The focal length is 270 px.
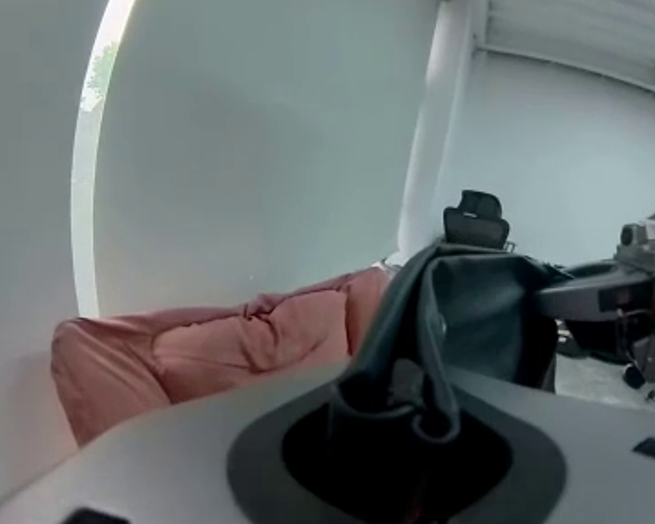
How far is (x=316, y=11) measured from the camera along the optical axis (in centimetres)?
53.7

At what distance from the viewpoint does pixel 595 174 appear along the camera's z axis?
5.843 ft

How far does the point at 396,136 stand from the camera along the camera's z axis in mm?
1335

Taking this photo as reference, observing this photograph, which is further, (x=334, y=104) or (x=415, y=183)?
(x=415, y=183)

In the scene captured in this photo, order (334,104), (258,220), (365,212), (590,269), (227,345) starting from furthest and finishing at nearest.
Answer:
(365,212)
(334,104)
(258,220)
(227,345)
(590,269)

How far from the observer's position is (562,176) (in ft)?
6.378

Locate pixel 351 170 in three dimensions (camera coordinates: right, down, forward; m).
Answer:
(0.084, -0.345, 0.999)

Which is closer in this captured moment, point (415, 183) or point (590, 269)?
point (590, 269)

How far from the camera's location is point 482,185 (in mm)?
2320

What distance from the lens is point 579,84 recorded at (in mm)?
1623

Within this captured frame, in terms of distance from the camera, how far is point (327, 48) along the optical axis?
630mm

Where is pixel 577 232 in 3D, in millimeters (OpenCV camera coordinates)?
(2417, -226, 1998)

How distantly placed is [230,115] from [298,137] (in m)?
0.231

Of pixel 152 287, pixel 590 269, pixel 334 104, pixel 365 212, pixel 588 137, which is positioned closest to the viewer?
pixel 590 269

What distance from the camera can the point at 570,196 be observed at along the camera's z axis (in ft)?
6.412

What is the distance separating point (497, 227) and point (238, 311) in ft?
5.438

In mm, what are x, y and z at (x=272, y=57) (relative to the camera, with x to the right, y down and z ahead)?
(-135, -432, 503)

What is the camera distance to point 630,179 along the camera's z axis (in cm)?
161.1

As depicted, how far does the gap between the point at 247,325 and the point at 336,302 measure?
0.206 meters

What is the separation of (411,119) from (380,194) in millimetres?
588

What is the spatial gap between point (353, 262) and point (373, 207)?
291 mm

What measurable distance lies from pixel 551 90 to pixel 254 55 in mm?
2900

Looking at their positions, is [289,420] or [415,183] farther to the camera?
[415,183]
